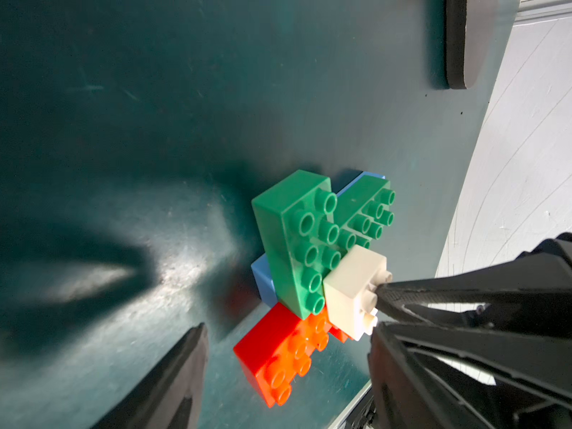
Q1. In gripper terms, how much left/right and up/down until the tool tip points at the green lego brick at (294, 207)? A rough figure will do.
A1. That's 0 cm right and 5 cm up.

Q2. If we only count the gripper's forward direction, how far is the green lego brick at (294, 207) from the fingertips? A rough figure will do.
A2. 2 cm in the pointing direction.

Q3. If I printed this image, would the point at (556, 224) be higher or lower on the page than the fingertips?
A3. In the image, the point at (556, 224) appears higher than the fingertips.

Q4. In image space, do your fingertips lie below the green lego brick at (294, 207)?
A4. Yes.

